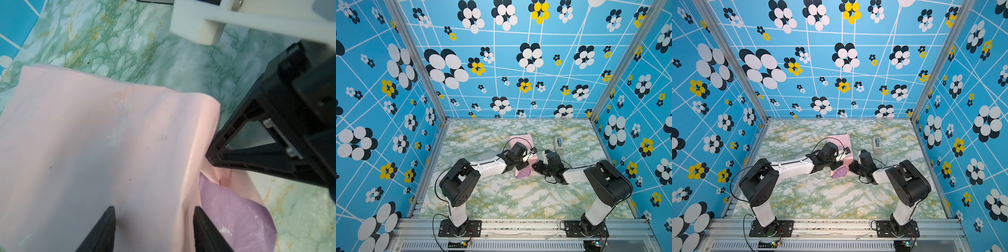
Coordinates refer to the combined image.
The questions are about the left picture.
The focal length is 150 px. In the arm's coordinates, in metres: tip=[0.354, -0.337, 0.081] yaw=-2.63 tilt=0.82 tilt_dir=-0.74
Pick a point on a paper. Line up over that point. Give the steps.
Paper: at (79, 153)
Going straight down, the gripper lands at: (152, 215)
Offset right in the picture ~ -0.055 m
Offset up in the picture ~ 0.038 m
Picture right, in the arm's axes = (cos(yaw), sin(yaw)) = (cos(-2.63), sin(-2.63)) = (-0.872, -0.490)
Picture up, in the arm's axes = (-sin(yaw), cos(yaw)) = (0.490, -0.872)
Move = offset right * picture right + offset up * picture up = -0.055 * (-0.872, -0.490) + 0.038 * (0.490, -0.872) = (0.067, -0.006) m
Goal = tip + move = (0.354, -0.337) + (0.067, -0.006) = (0.421, -0.343) m
Distance to move = sqrt(0.067**2 + (-0.006)**2) = 0.067 m
Lined up already (within 0.02 m)? 0.067 >= 0.02, so no
